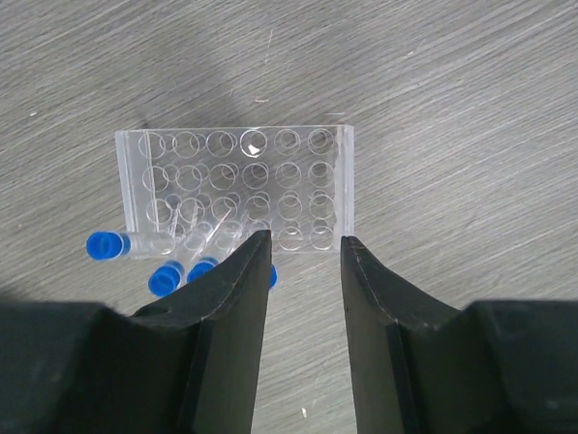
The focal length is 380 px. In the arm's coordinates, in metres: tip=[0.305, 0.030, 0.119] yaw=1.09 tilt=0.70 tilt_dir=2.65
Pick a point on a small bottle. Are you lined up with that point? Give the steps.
Small bottle: at (106, 245)
Spot straight below the gripper: (305, 200)
Gap right in the image: about -0.088 m
Gap up in the image: about -0.006 m
Image right, in the arm's axes = (cos(yaw), sin(yaw)) = (cos(1.09), sin(1.09)) = (0.462, 0.887)
Image up, in the arm's axes = (-sin(yaw), cos(yaw)) = (-0.887, 0.462)
Move = gap right * image right + gap up * image up = -0.088 * (0.462, 0.887) + (-0.006) * (-0.887, 0.462) = (-0.035, -0.081) m
New position = tip + move = (0.305, 0.030) + (-0.035, -0.081) = (0.270, -0.051) m
Length of the move = sqrt((-0.035)^2 + (-0.081)^2) = 0.088 m
Lined up (within 0.02 m)? 0.088 >= 0.02, so no
